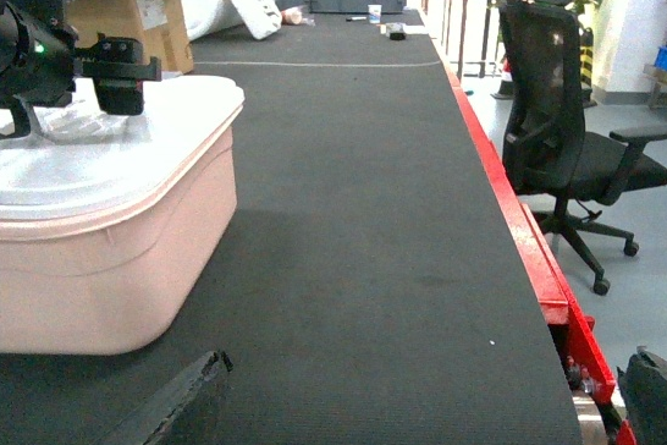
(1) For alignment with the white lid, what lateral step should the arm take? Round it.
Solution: left by 0.21 meters
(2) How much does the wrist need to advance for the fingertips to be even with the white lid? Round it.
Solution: 0.25 meters
